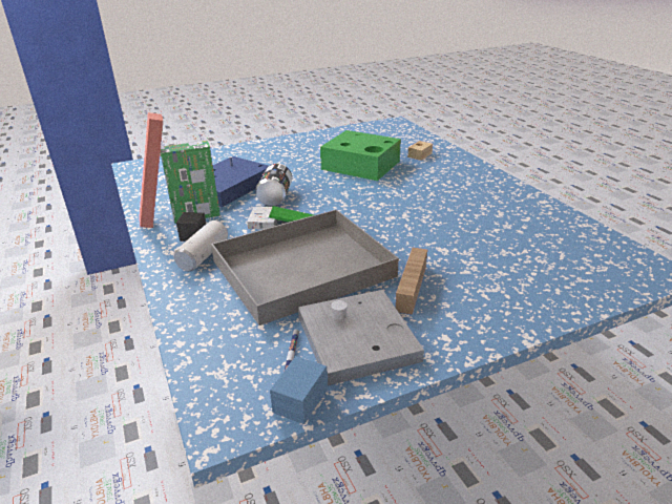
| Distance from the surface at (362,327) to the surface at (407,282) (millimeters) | 134 millimeters |
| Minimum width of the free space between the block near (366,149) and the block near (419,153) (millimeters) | 40 millimeters |
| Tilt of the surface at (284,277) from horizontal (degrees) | 0 degrees |
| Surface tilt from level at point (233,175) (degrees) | 0 degrees |
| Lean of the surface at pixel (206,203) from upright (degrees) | 0 degrees |
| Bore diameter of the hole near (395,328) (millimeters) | 28 millimeters |
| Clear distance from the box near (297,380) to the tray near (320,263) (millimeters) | 149 millimeters |
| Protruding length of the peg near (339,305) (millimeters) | 21 millimeters |
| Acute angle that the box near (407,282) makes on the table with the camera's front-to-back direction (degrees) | 18 degrees |
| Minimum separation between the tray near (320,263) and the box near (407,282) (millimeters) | 17 millimeters |
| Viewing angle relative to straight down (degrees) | 58 degrees |
